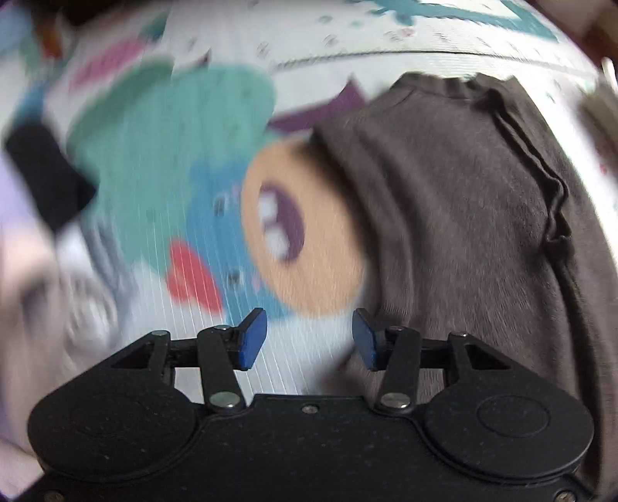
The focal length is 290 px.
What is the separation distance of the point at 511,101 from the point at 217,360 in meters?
0.397

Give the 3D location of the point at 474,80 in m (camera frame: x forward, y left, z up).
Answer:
(0.288, -0.217, 0.224)

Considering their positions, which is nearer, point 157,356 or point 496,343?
point 157,356

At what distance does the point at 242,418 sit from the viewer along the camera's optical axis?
5.4 centimetres

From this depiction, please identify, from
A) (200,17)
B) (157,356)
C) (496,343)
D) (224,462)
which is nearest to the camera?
(224,462)

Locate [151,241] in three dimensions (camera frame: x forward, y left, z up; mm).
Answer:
(245, 153, 7)

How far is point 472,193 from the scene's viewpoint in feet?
0.786

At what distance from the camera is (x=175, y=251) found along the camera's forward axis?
241 mm

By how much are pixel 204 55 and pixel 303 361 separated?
43.0 cm

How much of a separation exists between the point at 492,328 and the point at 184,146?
351 mm

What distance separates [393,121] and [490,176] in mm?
116

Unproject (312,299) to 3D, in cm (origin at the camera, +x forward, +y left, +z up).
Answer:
(22.5, -0.1, -4.0)

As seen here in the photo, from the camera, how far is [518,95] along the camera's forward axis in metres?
0.264

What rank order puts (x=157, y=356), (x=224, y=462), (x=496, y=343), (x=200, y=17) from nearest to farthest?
(x=224, y=462) → (x=157, y=356) → (x=496, y=343) → (x=200, y=17)

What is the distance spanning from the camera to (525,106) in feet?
0.862

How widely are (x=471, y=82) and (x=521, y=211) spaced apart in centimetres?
19.1

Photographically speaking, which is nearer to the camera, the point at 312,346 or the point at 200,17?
the point at 312,346

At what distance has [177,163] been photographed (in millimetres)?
271

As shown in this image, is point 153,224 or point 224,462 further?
point 153,224

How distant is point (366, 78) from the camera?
30.4 centimetres

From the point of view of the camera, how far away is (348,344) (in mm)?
212

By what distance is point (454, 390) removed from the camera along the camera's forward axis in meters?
0.058

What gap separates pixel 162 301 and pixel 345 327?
0.525 ft
